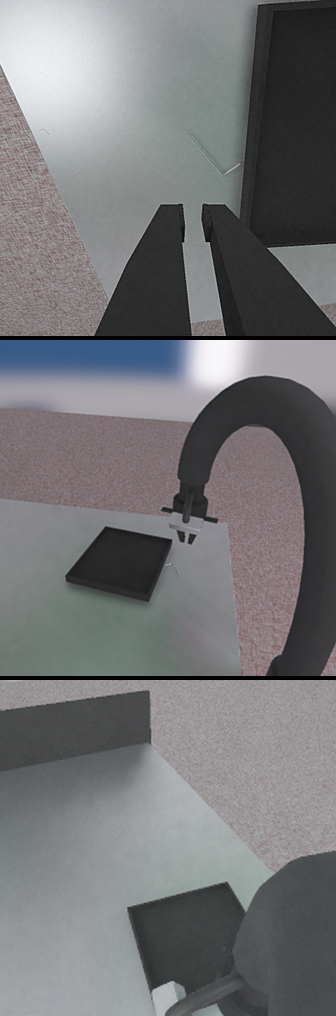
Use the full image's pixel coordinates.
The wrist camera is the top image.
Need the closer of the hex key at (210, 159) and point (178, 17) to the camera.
point (178, 17)
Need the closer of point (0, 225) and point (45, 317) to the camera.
point (0, 225)
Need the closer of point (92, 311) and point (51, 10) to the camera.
point (51, 10)
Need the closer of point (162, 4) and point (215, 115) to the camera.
point (162, 4)
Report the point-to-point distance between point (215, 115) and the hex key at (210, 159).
4.4 cm
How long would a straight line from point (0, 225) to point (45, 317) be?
65.4 cm
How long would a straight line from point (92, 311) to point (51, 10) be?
160.0 cm
